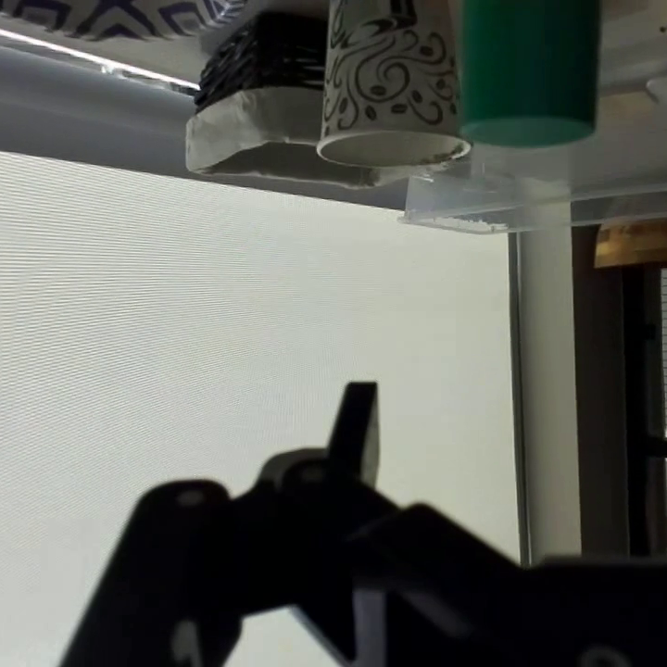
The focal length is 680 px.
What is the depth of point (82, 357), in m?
0.628
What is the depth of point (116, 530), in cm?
65.1
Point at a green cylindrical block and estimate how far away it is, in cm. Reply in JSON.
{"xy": [531, 38], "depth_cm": 12.8}
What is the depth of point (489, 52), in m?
0.132
